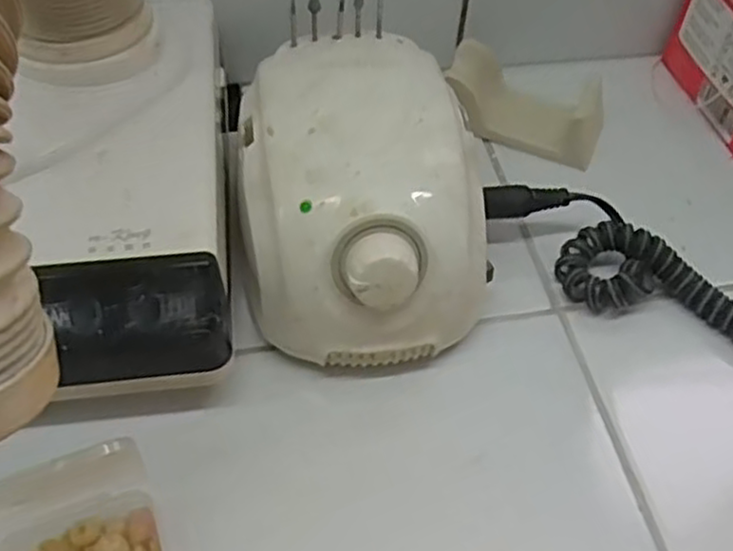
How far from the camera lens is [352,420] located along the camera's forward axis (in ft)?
1.154

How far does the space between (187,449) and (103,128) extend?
0.465ft

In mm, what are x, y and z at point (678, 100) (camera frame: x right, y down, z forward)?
(192, -108, 454)

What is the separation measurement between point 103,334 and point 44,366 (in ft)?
0.264

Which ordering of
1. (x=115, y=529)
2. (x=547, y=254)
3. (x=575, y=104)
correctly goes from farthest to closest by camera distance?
(x=575, y=104) → (x=547, y=254) → (x=115, y=529)

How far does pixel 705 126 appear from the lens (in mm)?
441

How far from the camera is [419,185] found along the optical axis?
0.291 meters

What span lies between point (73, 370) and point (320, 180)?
0.116 meters

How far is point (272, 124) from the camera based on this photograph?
305mm

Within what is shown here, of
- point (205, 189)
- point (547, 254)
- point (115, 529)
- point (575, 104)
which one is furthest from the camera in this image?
point (575, 104)

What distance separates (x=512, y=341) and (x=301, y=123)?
5.64 inches

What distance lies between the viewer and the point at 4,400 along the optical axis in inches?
6.86

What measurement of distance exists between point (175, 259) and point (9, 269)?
0.097m

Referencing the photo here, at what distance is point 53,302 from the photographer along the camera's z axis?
0.263 metres

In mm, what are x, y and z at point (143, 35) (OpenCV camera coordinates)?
(-99, -107, 328)

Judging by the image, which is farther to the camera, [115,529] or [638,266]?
[638,266]

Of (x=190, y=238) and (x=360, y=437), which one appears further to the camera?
(x=360, y=437)

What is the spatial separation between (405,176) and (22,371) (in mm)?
162

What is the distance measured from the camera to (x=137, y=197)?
29.0 cm

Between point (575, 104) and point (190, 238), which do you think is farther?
point (575, 104)

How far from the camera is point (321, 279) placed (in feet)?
0.954

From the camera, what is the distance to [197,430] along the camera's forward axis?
0.319 meters

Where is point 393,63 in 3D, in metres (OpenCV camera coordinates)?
(0.012, -0.094, 0.327)
